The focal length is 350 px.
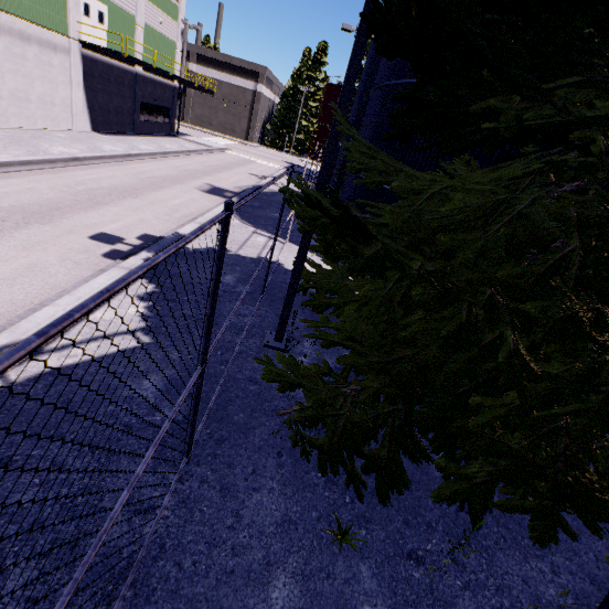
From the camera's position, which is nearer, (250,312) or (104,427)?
(104,427)

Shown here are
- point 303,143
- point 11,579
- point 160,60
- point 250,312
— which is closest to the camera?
point 11,579

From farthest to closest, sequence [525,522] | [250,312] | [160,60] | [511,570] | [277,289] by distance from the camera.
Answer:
[160,60] > [277,289] > [250,312] > [525,522] > [511,570]

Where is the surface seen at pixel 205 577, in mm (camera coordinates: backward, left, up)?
(-3172, 934, -2586)

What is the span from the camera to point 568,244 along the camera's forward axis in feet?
13.6

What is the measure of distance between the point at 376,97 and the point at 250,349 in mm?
11897

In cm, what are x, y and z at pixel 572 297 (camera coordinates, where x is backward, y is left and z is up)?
(-369, -274, 6)

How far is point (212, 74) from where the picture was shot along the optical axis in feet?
188

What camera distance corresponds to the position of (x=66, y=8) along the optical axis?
21.2 metres

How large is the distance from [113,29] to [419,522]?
1342 inches

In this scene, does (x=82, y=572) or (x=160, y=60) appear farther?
(x=160, y=60)

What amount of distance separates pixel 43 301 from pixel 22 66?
20.6m

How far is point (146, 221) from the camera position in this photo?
12120mm

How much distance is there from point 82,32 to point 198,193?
1422 centimetres

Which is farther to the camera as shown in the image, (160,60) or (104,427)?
(160,60)

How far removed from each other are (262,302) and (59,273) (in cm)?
445

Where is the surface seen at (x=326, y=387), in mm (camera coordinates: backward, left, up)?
(-3965, -240, -960)

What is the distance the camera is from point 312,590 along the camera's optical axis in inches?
131

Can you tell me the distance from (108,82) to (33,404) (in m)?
30.1

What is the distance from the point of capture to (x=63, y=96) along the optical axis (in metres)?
22.5

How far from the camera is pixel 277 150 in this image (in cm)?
6450

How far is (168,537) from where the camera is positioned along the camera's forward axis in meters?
3.39

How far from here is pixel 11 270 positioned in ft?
23.5
